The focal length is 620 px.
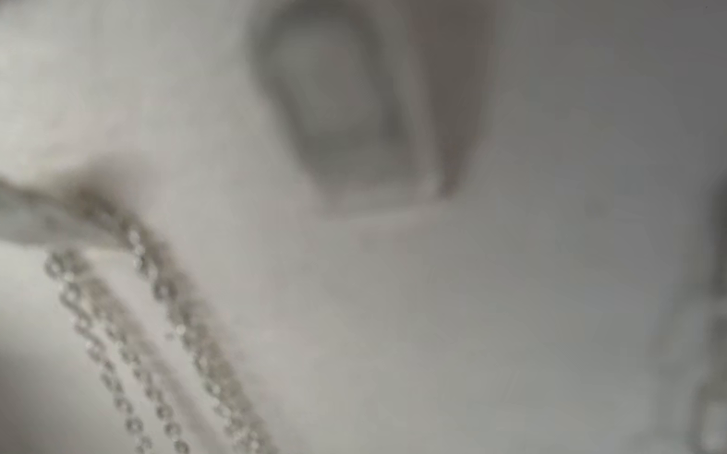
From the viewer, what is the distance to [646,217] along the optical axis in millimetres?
53

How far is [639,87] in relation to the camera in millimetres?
48

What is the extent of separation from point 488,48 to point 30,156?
0.034 m

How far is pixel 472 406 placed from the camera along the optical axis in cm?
6.6

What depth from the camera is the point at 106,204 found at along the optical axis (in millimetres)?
51

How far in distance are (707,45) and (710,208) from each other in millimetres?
11

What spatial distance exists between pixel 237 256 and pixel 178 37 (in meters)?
0.018

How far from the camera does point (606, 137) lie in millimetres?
50

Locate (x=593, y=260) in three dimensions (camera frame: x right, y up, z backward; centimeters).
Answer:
(1.6, -0.3, -5.5)

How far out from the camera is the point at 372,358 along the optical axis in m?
0.063

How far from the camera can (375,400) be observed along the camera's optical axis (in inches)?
2.70

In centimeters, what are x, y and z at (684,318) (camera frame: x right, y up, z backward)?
(2.3, -0.7, -5.8)

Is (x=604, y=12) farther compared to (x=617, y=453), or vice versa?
(x=617, y=453)

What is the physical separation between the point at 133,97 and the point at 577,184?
0.032m

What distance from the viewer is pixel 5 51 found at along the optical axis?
43 mm

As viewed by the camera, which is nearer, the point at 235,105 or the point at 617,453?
the point at 235,105

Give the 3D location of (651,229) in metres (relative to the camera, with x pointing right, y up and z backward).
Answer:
(0.019, -0.001, -0.053)

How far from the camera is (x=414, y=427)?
7.1cm

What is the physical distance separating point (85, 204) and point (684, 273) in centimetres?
4.6
